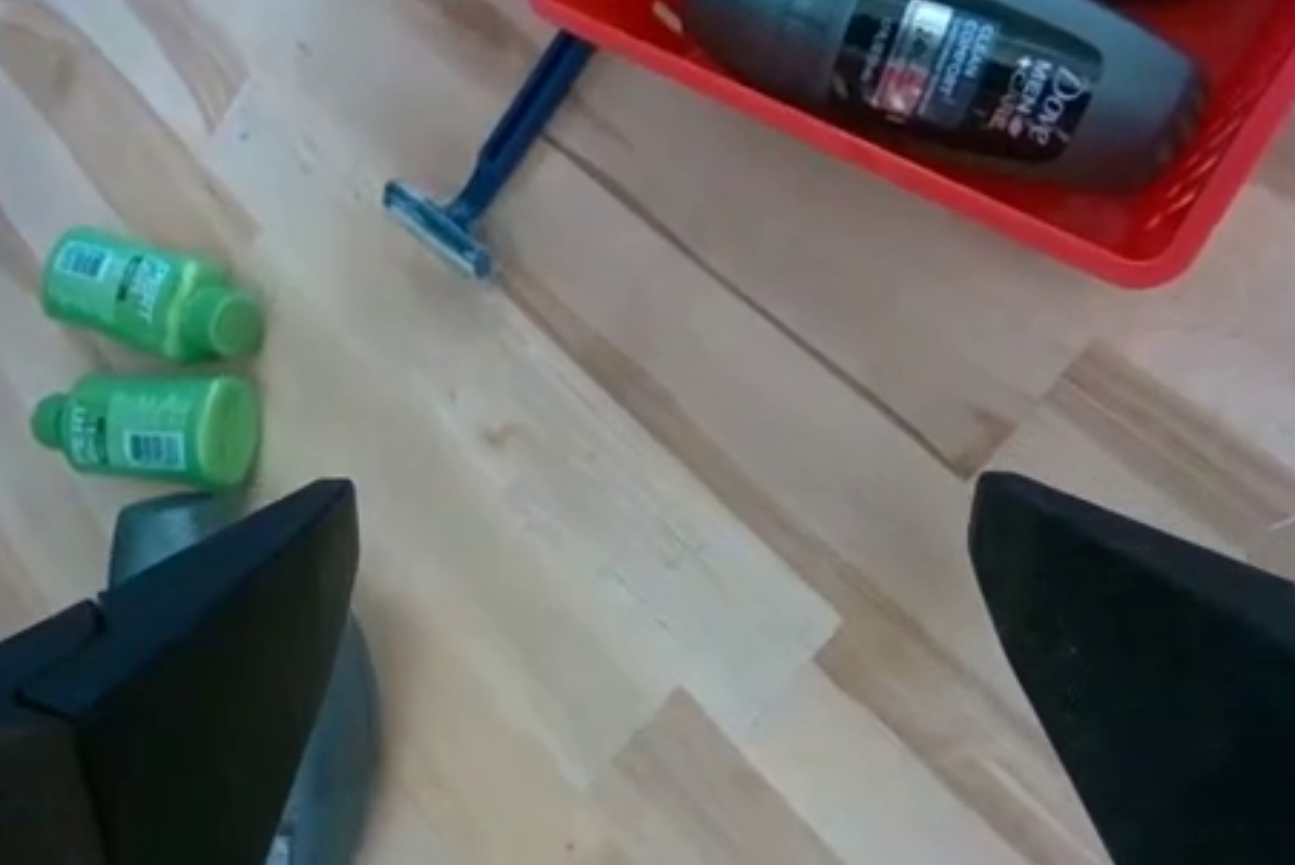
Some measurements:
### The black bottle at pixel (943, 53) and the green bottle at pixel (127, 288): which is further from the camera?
the green bottle

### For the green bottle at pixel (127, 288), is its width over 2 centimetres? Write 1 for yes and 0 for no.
1

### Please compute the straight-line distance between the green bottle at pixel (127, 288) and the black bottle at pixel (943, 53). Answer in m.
roughly 0.271 metres

